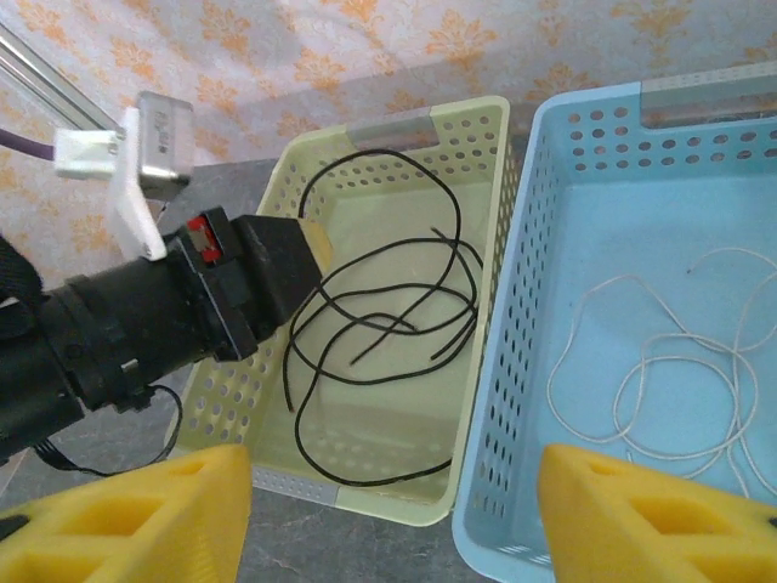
(1) Toward the blue basket at (619, 197): must the yellow basket at (379, 431) shift left or right in the frame?
Solution: right
(2) To drag the blue basket at (619, 197) across to the yellow basket at (379, 431), does it go up or down in the image?
Solution: down
(3) Moving the gripper 40 cm ahead, are its fingertips carried past the yellow basket at (379, 431)? (Y/N)
Solution: Y
